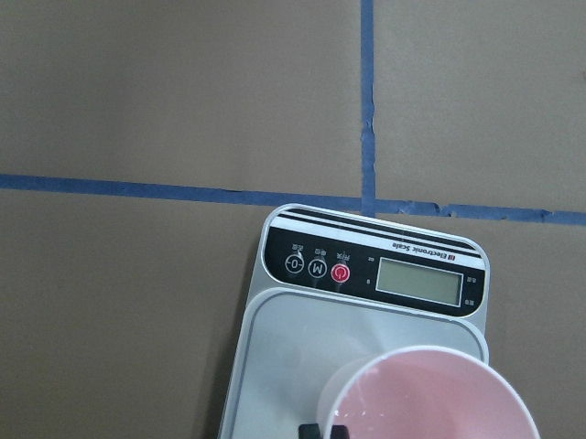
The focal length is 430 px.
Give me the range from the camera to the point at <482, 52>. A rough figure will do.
33 centimetres.

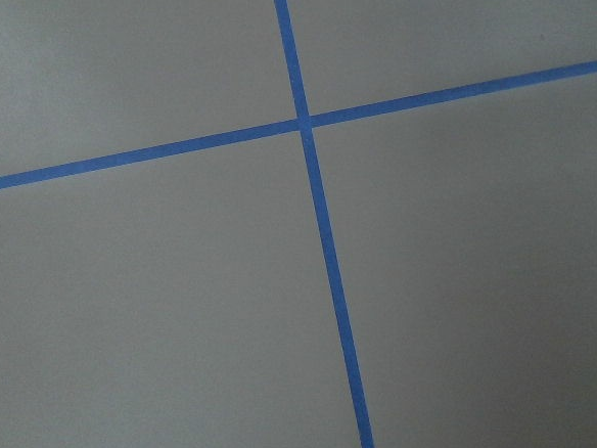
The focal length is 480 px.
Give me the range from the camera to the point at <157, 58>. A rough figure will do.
39 centimetres.

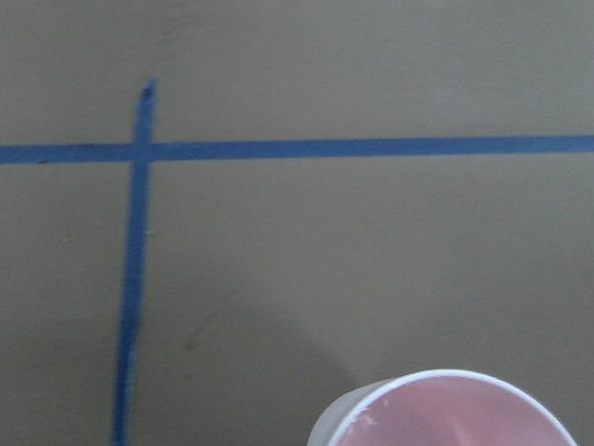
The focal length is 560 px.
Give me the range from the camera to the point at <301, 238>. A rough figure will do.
28 centimetres.

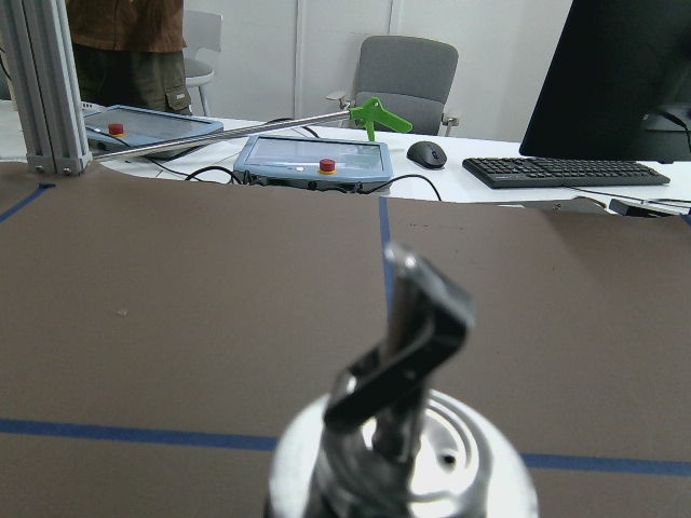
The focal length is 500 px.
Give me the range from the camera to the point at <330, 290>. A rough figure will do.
45 centimetres.

